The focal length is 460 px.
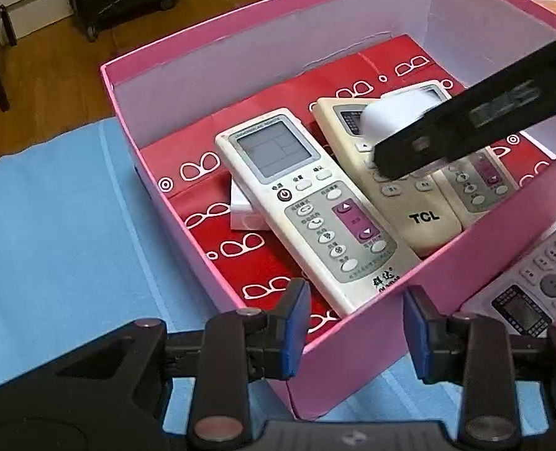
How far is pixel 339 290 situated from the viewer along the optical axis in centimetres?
23.1

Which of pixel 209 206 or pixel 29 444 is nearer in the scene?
pixel 29 444

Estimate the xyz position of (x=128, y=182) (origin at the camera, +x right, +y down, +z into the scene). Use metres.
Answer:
(-0.116, -0.032, 0.343)

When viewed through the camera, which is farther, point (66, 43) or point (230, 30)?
point (66, 43)

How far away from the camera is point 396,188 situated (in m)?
0.265

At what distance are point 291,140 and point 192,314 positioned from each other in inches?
4.72

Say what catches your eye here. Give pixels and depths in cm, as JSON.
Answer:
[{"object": "bed", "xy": [4, 238], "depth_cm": 31.6}]

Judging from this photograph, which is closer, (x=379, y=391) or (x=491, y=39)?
(x=379, y=391)

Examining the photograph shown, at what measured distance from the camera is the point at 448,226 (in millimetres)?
250

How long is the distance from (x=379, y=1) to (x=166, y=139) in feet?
0.640

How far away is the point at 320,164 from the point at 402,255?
0.231 ft

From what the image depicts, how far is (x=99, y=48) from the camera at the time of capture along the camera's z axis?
1.269 metres

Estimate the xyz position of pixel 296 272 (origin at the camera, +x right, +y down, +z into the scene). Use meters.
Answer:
(0.010, 0.026, 0.258)

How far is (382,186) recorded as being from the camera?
26.7 cm

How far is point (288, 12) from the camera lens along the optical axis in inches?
11.44

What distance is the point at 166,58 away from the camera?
0.868 ft

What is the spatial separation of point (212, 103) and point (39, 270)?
17.1cm

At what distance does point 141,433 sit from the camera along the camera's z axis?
61 mm
